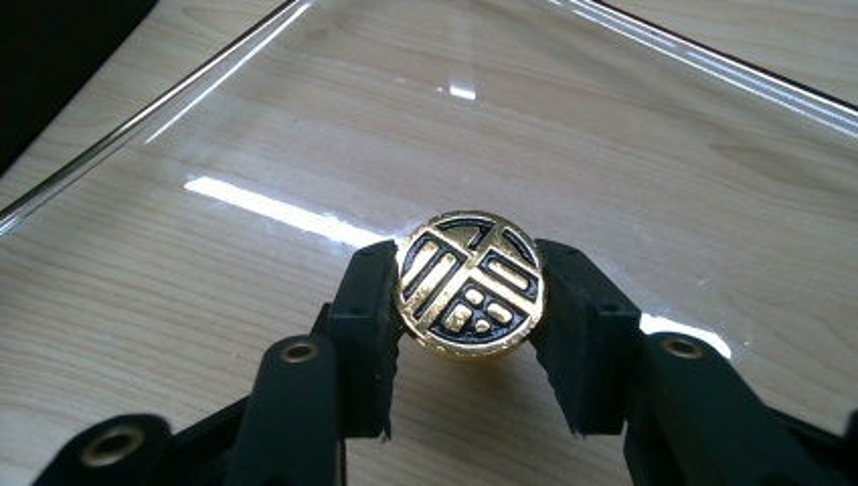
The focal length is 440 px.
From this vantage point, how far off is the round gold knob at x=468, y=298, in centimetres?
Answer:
about 8 cm
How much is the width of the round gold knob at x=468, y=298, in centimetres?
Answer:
about 3 cm
